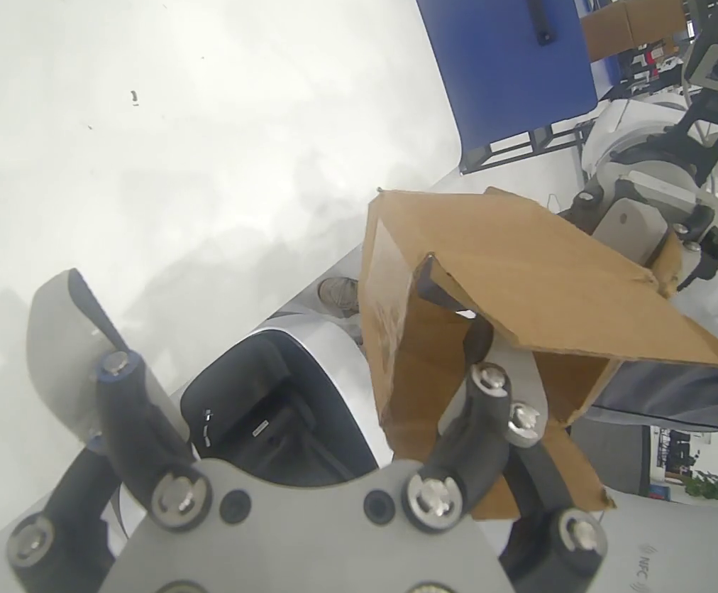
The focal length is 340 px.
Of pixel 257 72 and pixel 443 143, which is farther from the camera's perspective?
pixel 443 143

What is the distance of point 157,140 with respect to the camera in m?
0.237

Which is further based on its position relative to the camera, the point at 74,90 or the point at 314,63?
the point at 314,63

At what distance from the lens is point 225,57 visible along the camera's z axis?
0.279 metres

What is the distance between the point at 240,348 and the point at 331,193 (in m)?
0.430

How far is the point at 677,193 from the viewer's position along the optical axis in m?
0.209

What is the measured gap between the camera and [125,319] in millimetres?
222

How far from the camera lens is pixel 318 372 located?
29.74 inches

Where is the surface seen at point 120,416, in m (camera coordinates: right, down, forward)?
(-0.051, 0.026, 0.068)

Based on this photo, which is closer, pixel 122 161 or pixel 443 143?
pixel 122 161

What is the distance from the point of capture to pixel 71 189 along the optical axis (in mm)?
195

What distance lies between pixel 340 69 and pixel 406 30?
0.658 ft

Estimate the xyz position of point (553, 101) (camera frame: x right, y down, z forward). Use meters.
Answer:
(0.352, -0.350, 0.620)

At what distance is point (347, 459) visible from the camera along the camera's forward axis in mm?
847

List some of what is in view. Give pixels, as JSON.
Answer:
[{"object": "carton", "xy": [532, 267]}]

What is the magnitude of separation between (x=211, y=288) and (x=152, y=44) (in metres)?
0.203

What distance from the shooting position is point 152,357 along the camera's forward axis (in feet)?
0.775

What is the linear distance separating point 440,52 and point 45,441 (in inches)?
32.20
